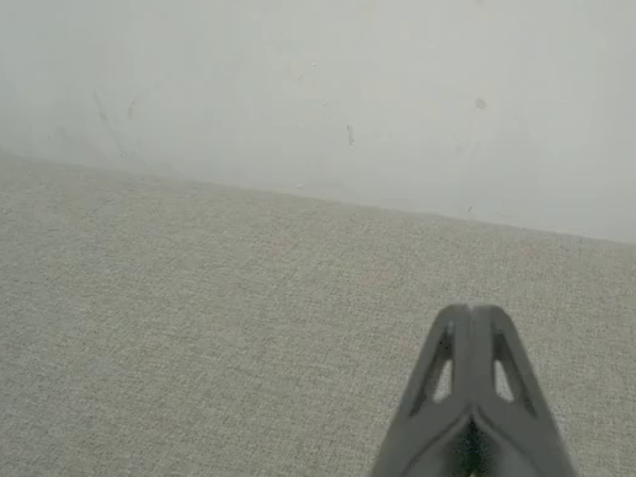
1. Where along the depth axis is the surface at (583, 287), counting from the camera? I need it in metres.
0.352 m.
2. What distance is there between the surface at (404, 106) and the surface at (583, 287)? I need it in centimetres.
26.6 cm.
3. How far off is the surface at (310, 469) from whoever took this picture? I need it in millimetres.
254 mm.
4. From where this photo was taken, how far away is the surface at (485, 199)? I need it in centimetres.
57.4 cm.
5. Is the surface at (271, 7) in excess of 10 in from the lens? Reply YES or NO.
YES.
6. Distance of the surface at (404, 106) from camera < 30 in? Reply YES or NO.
YES.
